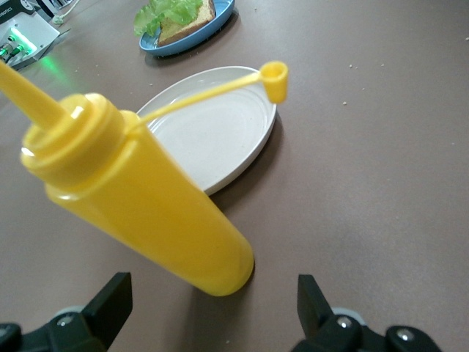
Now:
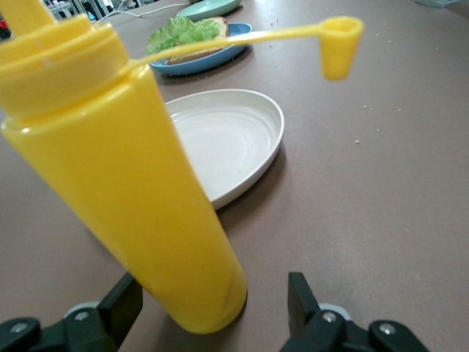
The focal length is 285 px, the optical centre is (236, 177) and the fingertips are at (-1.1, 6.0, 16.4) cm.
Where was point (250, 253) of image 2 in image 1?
[258, 219]
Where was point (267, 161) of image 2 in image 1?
[265, 135]
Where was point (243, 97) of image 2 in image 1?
[235, 73]
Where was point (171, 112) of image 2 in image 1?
[171, 98]
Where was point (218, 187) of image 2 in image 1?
[225, 163]
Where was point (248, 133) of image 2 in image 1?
[246, 108]
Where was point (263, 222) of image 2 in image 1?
[268, 189]
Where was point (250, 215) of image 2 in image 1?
[256, 184]
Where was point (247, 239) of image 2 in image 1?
[256, 207]
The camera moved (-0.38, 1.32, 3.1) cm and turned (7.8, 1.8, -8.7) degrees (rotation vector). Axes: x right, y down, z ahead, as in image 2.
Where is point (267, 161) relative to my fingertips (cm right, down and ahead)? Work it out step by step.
In image 1: (265, 135)
Lens distortion: small
With the camera's turn undone = (265, 135) rotated by (-7.8, -1.8, 8.7) degrees = (259, 178)
Shift in y = 178 - 161 = 17 px
Pixels from centre = 178 - 177 = 1 px
Depth = (focal length * move down - pixels from centre * move ahead) / shift = (285 * 1.32 - 1 * 3.1) / 17 = (376.2 - 3.1) / 17 = 373.1 / 17 = 21.9 cm
Right of the camera = (x - centre x) * depth / focal length = (267 - 236) * 21.9 / 285 = 2.4 cm
Down from the camera = (y - centre y) * depth / focal length = (161 - 177) * 21.9 / 285 = -1.2 cm
Offset = (right, down, depth) - fingertips = (2.4, -1.2, 21.9) - (-1.1, 6.0, 16.4) = (3.5, -7.2, 5.5) cm
Between the fingers? no
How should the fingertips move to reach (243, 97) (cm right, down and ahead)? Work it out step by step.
In image 1: (235, 73)
Lens distortion: small
With the camera's turn undone = (235, 73) rotated by (-7.8, -1.8, 8.7) degrees = (239, 115)
Shift in y = 115 - 97 = 18 px
Pixels from centre = 115 - 177 = -62 px
Depth = (focal length * move down - pixels from centre * move ahead) / shift = (285 * 1.32 - (-62) * 3.1) / 18 = (376.2 - (-192.2)) / 18 = 568.4 / 18 = 31.6 cm
Right of the camera = (x - centre x) * depth / focal length = (243 - 236) * 31.6 / 285 = 0.8 cm
Down from the camera = (y - centre y) * depth / focal length = (97 - 177) * 31.6 / 285 = -8.9 cm
Offset = (right, down, depth) - fingertips = (0.8, -8.9, 31.6) - (-1.1, 6.0, 16.4) = (1.9, -14.9, 15.2) cm
Between the fingers? no
